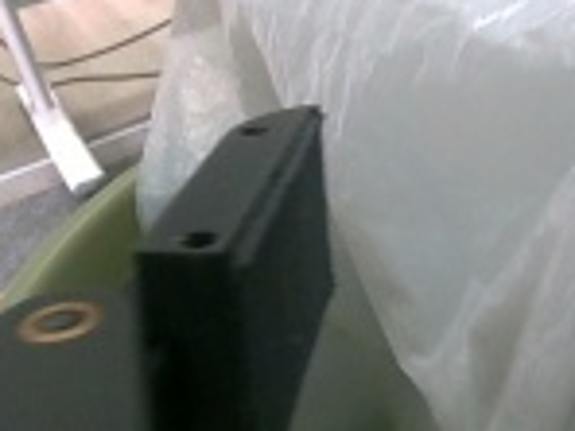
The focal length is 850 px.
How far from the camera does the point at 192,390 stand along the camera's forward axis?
0.082 metres

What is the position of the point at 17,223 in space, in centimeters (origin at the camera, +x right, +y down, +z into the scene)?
(-48.0, 1.3, 172.0)

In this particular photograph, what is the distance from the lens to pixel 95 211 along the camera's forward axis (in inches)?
9.00

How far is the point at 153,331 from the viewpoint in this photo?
0.082m

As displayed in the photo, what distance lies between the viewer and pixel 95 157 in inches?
72.32

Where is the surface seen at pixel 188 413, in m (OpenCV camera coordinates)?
(-0.009, 0.018, 0.082)

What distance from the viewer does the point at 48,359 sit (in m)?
0.074

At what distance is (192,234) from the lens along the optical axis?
82 millimetres

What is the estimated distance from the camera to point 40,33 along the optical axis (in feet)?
7.838

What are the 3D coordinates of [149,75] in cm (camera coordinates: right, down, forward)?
(-30.7, -32.9, 210.3)

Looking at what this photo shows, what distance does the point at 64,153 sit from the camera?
1.814 metres

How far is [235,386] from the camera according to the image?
0.080 meters
